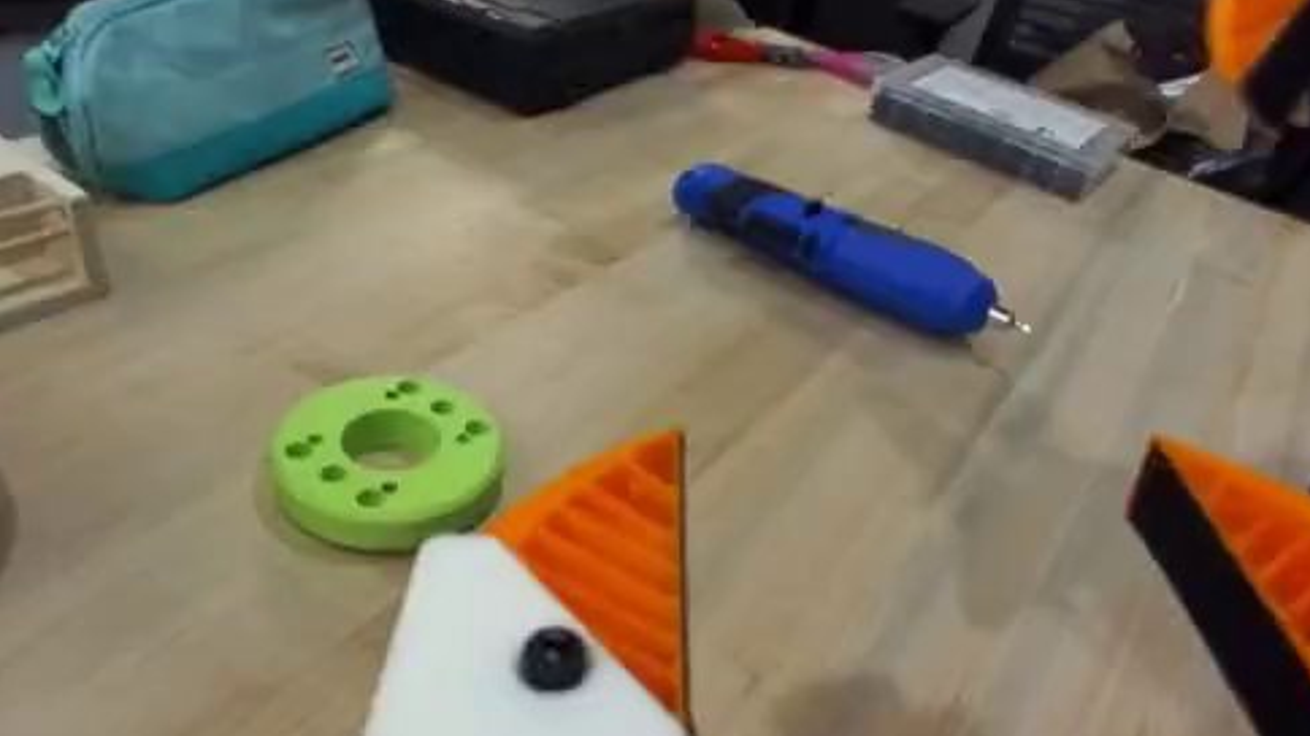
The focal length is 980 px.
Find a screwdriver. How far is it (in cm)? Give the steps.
Pixel: (843, 247)
Opposite edges: (827, 287), (857, 218)
Size in the image = √((857 - 827)² + (287 - 218)²) = 75 px
Real size ≈ 4.3 cm
Distance from the camera = focal length · real size / size in the image = 980 · 4.3 / 75 = 56.2 cm
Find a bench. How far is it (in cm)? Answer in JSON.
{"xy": [908, 529], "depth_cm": 43.4}
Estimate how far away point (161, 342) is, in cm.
44.5
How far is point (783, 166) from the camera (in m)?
0.726
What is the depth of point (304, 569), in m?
0.359
